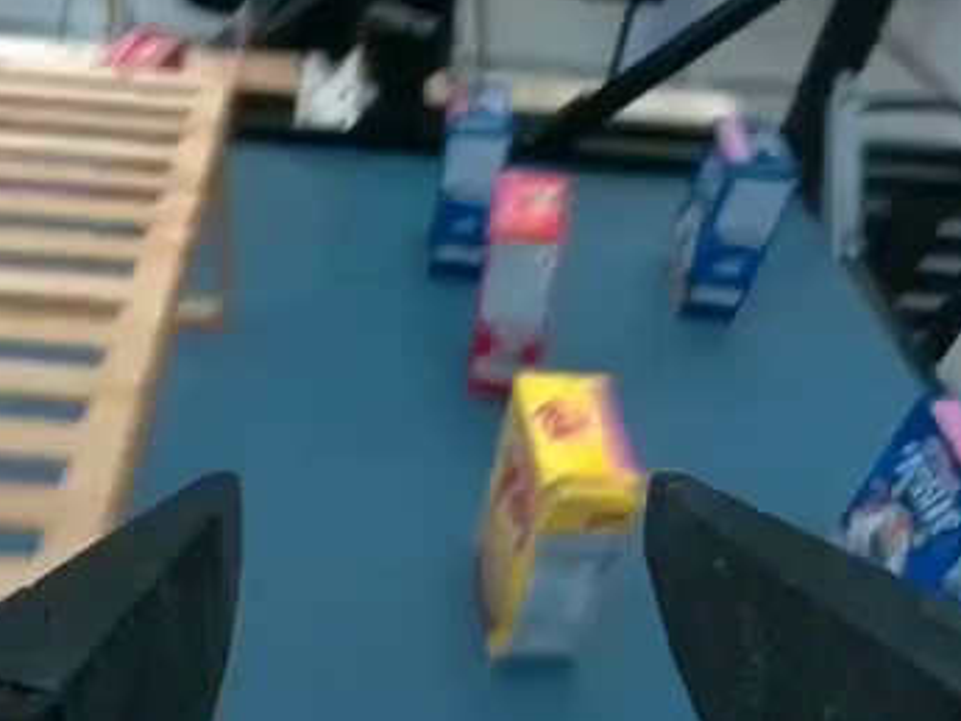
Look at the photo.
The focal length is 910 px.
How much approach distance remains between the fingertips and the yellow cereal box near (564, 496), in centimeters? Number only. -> 21.3
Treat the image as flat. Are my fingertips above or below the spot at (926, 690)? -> Above.
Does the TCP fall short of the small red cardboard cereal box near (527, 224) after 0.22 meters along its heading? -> Yep.
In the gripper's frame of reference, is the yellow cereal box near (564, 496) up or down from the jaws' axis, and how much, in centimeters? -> down: 11.6
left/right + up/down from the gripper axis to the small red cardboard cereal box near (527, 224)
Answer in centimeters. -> right: 7.7; down: 4.6
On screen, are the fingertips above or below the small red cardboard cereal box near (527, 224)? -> Below.
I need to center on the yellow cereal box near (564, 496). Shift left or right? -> right
